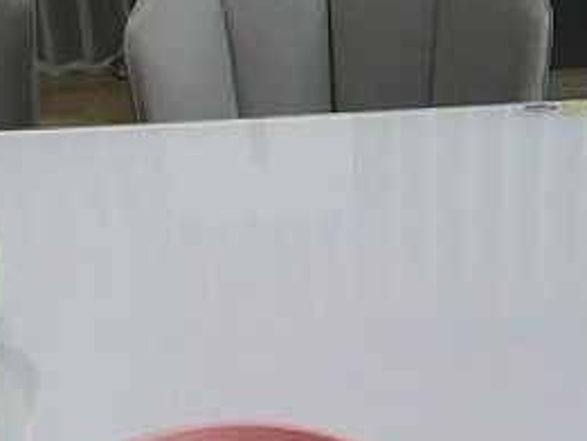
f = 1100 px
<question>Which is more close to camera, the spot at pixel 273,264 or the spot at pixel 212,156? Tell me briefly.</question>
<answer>The spot at pixel 273,264, I think.</answer>
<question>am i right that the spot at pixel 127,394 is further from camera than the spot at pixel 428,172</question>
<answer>Nope.</answer>
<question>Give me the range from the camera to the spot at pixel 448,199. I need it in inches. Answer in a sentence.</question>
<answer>It's about 29.2 inches away.</answer>
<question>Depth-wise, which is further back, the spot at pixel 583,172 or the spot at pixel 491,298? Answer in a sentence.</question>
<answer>It would be the spot at pixel 583,172.</answer>
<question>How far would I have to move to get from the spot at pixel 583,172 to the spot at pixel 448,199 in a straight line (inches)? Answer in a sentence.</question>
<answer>I get 4.2 inches.</answer>
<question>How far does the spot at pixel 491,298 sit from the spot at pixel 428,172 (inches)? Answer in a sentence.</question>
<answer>I'd say 8.1 inches.</answer>
